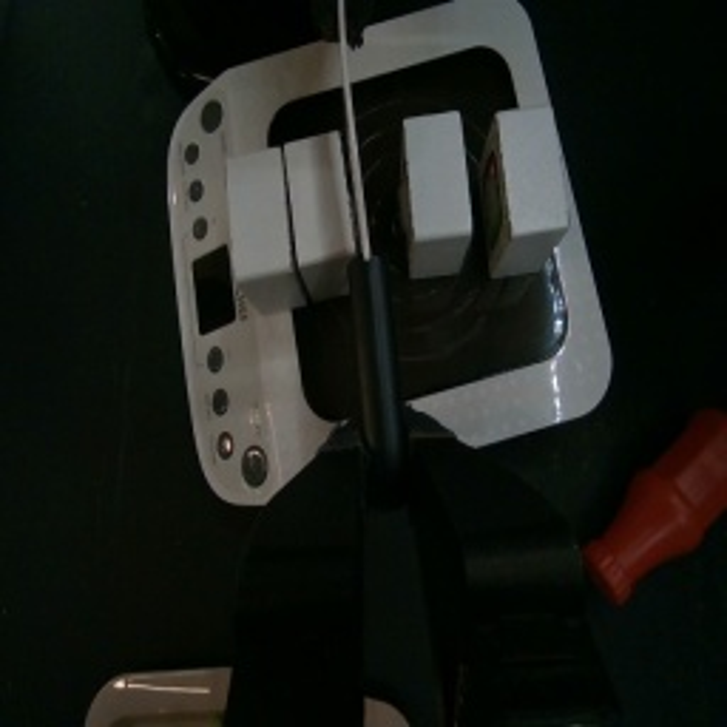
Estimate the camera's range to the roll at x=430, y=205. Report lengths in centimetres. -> 16.3 cm from the camera.
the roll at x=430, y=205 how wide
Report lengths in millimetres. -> About 23 mm, judging by the image.
